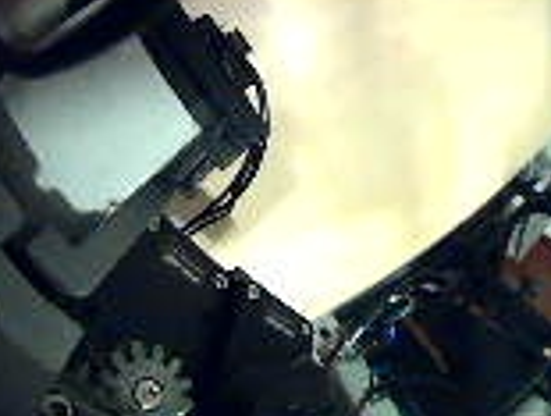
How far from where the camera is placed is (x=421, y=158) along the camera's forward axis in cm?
12.5

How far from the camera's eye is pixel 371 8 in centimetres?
7.2

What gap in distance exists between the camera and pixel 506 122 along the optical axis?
0.13 metres

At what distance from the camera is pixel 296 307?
0.568ft

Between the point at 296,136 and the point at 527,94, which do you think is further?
the point at 527,94

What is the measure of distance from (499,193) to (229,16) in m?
0.38

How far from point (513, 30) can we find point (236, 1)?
0.15 metres

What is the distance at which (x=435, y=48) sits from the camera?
0.09 meters

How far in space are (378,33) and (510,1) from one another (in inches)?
3.77

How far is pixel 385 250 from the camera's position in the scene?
165 mm

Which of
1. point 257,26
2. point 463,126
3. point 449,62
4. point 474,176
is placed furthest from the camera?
point 474,176

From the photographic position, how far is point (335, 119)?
9.7 cm

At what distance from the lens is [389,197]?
0.443 ft

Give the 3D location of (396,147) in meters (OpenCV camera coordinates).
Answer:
(0.056, -0.026, 0.115)

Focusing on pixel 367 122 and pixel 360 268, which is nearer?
pixel 367 122

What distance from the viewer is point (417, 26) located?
0.08m

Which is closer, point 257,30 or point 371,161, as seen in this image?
point 257,30

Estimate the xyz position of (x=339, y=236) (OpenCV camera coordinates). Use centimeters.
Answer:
(3.3, 1.6, 14.1)

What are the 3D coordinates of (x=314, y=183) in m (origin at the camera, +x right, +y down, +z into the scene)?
(0.016, -0.010, 0.114)

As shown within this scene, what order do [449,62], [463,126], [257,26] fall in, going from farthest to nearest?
[463,126] > [449,62] > [257,26]

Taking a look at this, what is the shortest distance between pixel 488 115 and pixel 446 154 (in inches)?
1.59

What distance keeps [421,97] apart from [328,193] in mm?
61

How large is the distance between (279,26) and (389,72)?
4.9 centimetres
